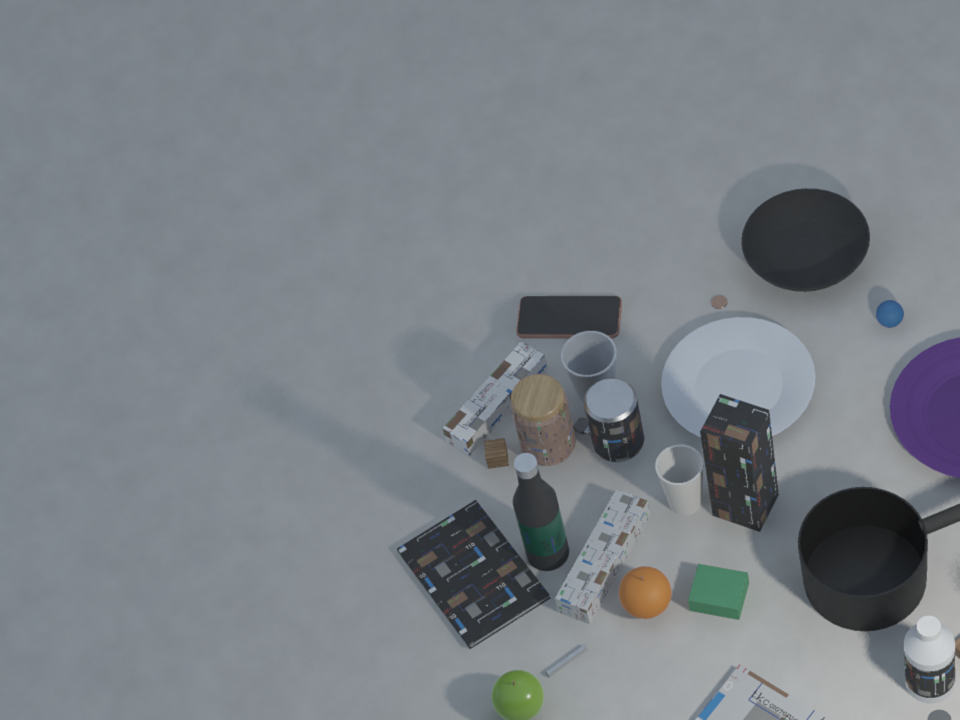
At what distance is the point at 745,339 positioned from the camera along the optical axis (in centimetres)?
382.9

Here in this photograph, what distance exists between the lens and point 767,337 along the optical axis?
3821mm

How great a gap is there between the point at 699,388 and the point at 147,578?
0.83m

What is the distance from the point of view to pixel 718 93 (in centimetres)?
411.1

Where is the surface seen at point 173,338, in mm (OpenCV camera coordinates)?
(-460, -32, 3998)

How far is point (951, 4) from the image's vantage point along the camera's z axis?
13.593 ft

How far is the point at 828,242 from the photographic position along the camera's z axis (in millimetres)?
3912

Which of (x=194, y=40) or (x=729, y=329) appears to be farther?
(x=194, y=40)

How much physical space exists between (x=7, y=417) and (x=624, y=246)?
95.2 centimetres

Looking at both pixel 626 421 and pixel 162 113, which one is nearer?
pixel 626 421

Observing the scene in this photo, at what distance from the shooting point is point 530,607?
3633 millimetres

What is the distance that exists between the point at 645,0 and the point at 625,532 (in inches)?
39.83

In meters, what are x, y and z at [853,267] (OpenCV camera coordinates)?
(0.539, -0.133, 3.847)

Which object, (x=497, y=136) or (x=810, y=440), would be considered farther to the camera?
(x=497, y=136)

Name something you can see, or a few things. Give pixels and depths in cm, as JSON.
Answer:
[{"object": "bottle", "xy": [929, 661], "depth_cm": 338.1}, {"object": "box", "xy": [602, 556], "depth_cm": 362.2}]

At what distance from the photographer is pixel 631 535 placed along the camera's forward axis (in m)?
3.65

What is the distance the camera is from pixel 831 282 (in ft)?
12.64

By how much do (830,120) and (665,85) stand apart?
26.7 cm
